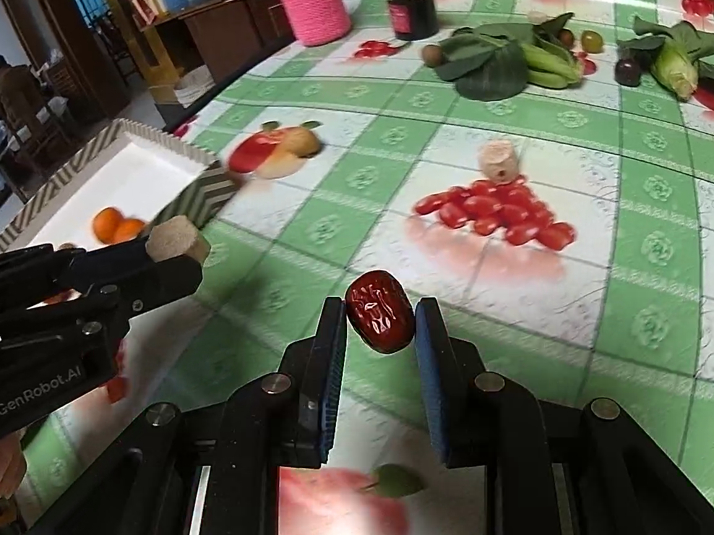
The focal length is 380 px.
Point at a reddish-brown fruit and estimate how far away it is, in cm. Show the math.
Position in the image: (378, 308)
Endpoints: (360, 276), (400, 349)
Span in pixels = sqrt((400 - 360)^2 + (349 - 276)^2) = 83 px
Actual span: about 2.7 cm
Depth = focal length * actual span / span in pixels = 380 * 2.7 / 83 = 12.4 cm
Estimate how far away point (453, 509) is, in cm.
11.3
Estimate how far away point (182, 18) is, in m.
1.386
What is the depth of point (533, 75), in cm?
28.4
